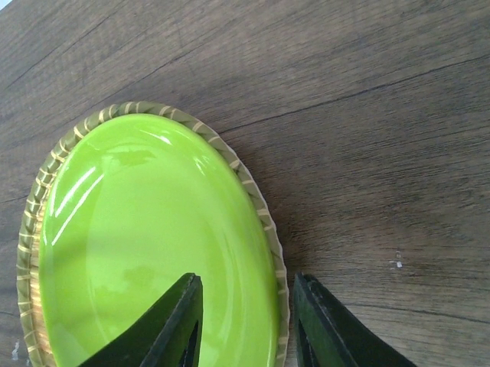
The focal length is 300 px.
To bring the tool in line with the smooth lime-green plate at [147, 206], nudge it left.
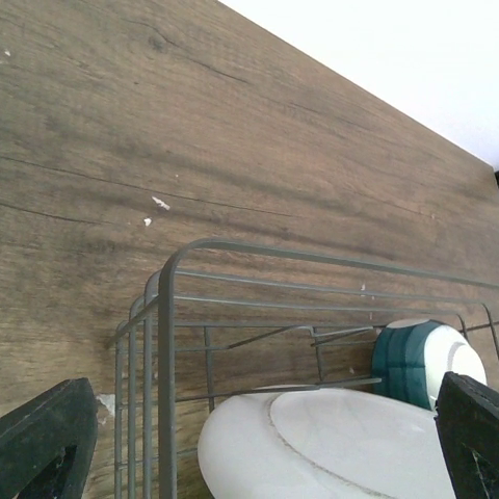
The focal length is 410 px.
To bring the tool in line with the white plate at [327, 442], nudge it right.
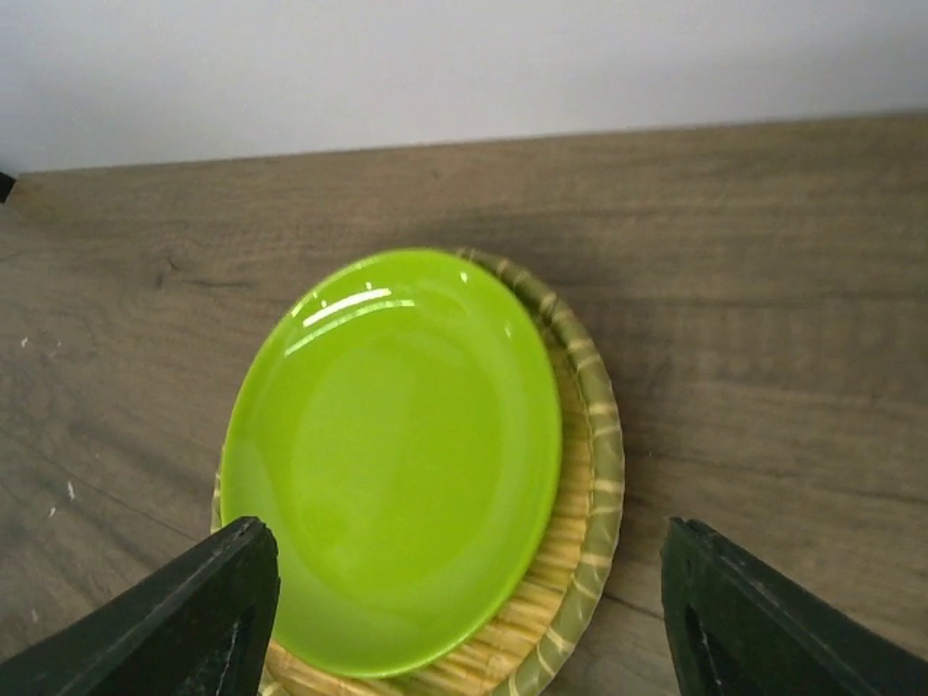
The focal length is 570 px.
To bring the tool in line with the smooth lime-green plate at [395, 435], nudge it left.
